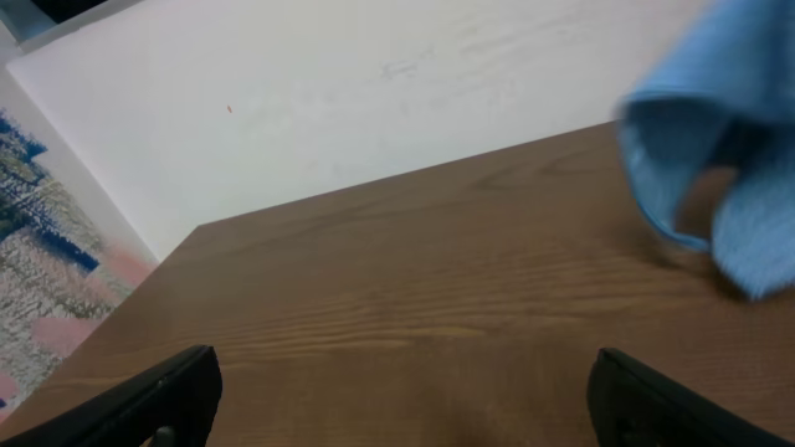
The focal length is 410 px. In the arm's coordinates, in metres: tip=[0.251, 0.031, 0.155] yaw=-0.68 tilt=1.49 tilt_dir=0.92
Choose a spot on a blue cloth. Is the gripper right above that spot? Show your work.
Blue cloth: pixel (708, 118)
Spot straight below the gripper: below the picture
Gap right in the picture ~ 0.183 m
Gap up in the picture ~ 0.180 m
Picture right, in the arm's axes = (cos(yaw), sin(yaw)) = (cos(-0.68), sin(-0.68)) = (0.778, -0.629)
Picture up, in the arm's axes = (-sin(yaw), cos(yaw)) = (0.629, 0.778)
Move = gap right * picture right + gap up * picture up = 0.183 * (0.778, -0.629) + 0.180 * (0.629, 0.778) = (0.256, 0.025) m
Goal = tip + move = (0.251, 0.031) + (0.256, 0.025) = (0.507, 0.056) m
Distance to move = sqrt(0.256**2 + 0.025**2) = 0.257 m
Lined up (within 0.02 m)? 0.257 >= 0.02, so no
